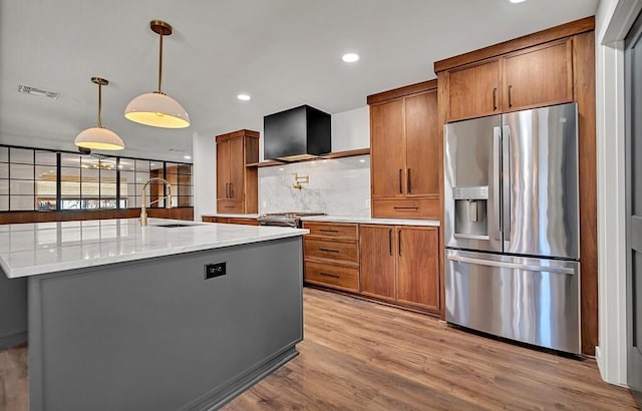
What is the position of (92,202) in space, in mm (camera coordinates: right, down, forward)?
(-5989, -66, 8062)

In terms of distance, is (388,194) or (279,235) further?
(388,194)

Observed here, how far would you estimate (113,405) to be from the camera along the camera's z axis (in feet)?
4.18

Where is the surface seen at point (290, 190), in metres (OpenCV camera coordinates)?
(-0.49, -0.23, 4.89)

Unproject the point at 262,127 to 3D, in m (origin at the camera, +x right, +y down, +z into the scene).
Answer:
(-0.97, -1.29, 5.09)

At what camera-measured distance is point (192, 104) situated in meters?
3.96

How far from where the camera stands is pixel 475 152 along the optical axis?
8.14ft

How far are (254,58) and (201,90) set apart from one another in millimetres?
1078

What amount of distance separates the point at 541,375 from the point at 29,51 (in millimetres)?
4515

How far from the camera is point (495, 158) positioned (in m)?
2.37

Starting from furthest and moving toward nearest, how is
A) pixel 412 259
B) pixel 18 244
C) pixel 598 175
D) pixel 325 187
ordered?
pixel 325 187, pixel 412 259, pixel 598 175, pixel 18 244

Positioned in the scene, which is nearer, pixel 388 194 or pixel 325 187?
pixel 388 194

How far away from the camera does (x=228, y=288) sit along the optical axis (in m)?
1.74

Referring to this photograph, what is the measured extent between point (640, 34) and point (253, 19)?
7.22ft

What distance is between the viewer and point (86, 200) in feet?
26.1

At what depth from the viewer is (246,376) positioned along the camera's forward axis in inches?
72.2

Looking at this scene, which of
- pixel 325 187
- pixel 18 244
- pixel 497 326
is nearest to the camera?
pixel 18 244

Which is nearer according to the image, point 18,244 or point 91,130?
point 18,244

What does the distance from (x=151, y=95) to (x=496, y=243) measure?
110 inches

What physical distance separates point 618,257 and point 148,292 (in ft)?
8.39

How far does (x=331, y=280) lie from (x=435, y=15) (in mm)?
2782

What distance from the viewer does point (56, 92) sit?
11.6 ft

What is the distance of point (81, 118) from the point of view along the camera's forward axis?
15.2 ft
